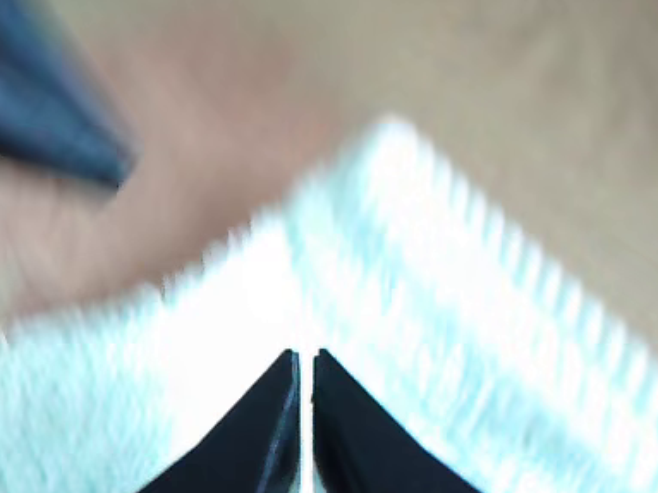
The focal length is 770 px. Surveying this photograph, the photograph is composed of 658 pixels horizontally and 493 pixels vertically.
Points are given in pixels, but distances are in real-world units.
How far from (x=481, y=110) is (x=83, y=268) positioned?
128mm

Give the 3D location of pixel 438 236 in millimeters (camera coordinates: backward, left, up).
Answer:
(-212, -30, 3)

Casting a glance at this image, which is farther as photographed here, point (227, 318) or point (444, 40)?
point (444, 40)

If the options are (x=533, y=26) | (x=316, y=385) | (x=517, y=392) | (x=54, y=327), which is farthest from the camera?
(x=533, y=26)

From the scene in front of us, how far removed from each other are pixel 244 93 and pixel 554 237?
0.360 ft

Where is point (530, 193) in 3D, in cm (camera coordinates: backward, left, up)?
(-22.0, -5.6, 1.5)

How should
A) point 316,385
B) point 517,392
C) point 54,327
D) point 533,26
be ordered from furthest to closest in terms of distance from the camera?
1. point 533,26
2. point 54,327
3. point 517,392
4. point 316,385

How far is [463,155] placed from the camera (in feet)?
0.755

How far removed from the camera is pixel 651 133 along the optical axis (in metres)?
0.227

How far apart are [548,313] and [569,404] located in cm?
2.5

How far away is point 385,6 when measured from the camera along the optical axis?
0.272 meters

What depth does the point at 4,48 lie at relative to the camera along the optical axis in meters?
0.138

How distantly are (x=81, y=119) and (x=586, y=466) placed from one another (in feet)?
0.421

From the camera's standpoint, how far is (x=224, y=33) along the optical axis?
273 mm

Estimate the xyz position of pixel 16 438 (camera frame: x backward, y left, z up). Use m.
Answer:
(-0.184, 0.074, -0.045)

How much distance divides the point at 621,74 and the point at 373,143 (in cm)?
7.9

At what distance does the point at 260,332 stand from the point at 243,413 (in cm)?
9.1

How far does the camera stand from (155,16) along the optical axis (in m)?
0.283

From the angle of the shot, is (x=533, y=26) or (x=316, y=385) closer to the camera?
(x=316, y=385)

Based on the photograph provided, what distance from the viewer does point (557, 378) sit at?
0.610 feet

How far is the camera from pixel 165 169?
240 millimetres

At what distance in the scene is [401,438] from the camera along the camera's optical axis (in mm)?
99

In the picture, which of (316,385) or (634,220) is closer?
(316,385)
